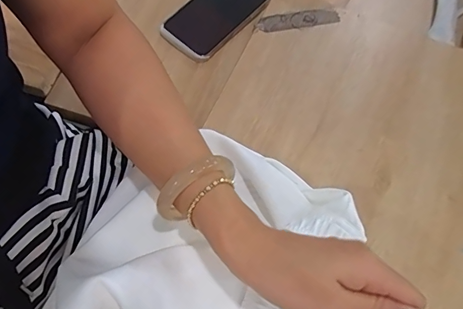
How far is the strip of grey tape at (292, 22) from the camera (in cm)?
48.1
